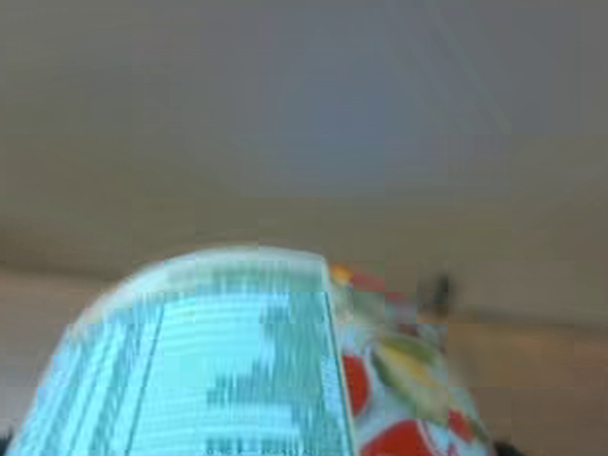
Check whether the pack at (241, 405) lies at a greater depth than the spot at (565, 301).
no
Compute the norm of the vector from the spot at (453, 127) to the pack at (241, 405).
313mm
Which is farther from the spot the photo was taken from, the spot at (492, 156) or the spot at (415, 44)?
the spot at (492, 156)
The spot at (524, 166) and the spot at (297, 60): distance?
144mm
